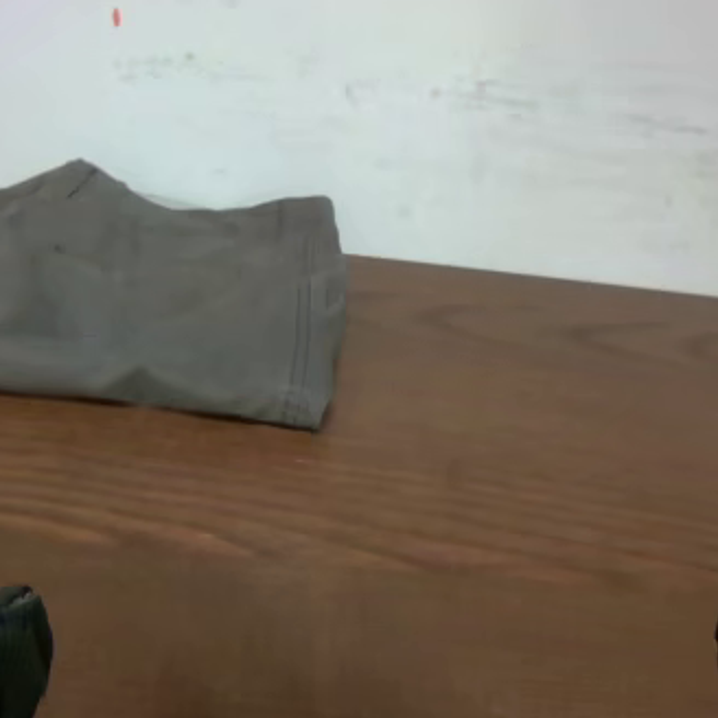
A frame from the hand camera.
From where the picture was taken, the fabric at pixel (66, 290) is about 16.9 inches away.
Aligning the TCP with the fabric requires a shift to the left.
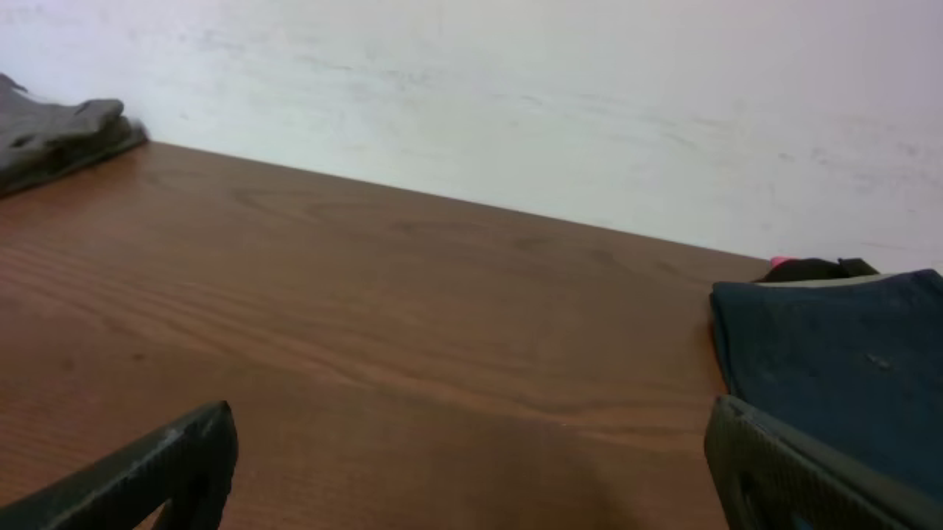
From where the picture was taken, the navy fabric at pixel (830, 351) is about 16.0 inches away.
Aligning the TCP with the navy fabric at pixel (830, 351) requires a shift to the right.
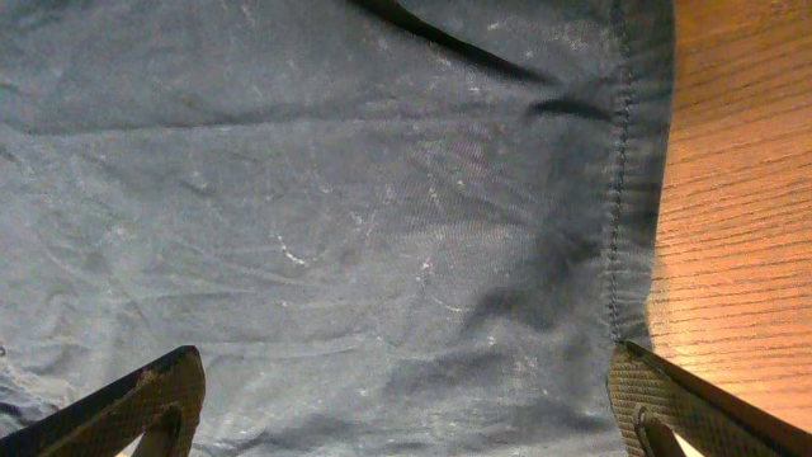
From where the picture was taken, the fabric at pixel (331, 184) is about 6.6 inches away.
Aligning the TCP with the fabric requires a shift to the left.
